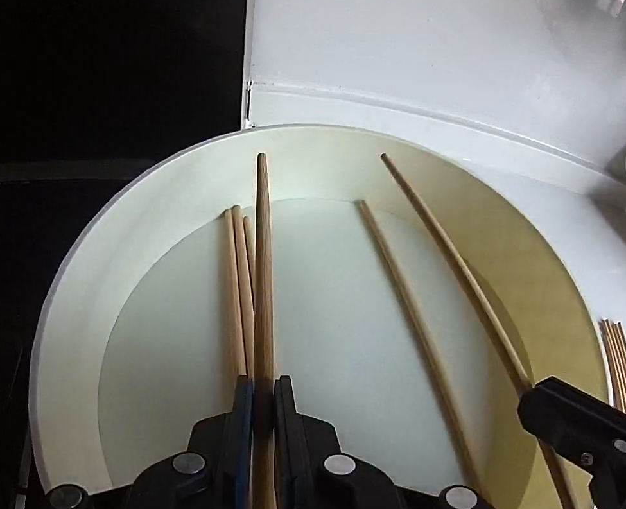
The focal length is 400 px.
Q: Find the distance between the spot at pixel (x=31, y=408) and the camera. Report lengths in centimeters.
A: 11.1 cm.
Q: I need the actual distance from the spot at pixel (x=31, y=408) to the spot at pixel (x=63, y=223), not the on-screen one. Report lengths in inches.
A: 7.4 in.
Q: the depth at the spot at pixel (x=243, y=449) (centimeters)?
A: 8.2 cm.
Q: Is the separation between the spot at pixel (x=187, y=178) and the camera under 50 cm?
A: Yep.
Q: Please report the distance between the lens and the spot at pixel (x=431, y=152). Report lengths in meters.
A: 0.245 m.
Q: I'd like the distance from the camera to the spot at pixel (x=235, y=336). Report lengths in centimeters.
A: 20.3 cm.
